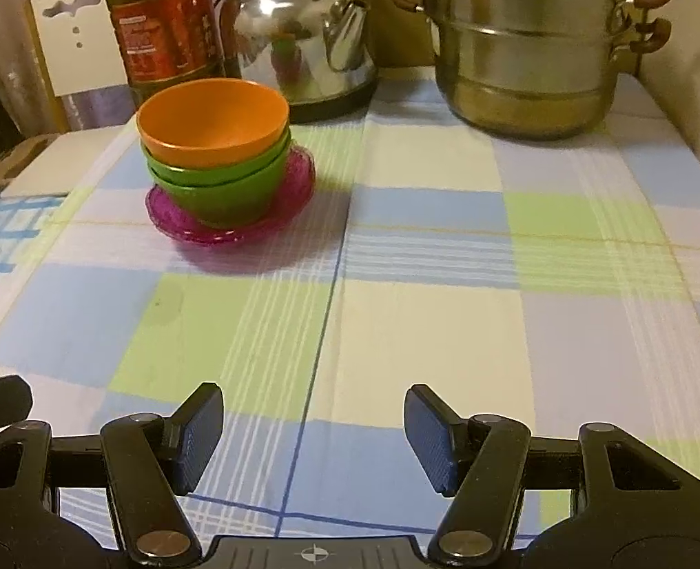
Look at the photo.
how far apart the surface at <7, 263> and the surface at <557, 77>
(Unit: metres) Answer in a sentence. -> From the surface at <7, 263> to the surface at <557, 77> it is 1.123 metres.
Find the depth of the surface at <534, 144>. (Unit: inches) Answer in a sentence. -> In this image, the depth of the surface at <534, 144> is roughly 24.0 inches.
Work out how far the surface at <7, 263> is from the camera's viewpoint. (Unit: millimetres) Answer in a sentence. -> From the viewpoint of this photo, the surface at <7, 263> is 977 millimetres away.
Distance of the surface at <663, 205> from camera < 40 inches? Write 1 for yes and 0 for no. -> 1
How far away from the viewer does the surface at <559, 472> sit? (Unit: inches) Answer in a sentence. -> The surface at <559, 472> appears at a camera distance of 3.4 inches.
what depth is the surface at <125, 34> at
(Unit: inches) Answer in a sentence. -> The distance from the camera to the surface at <125, 34> is 24.6 inches.
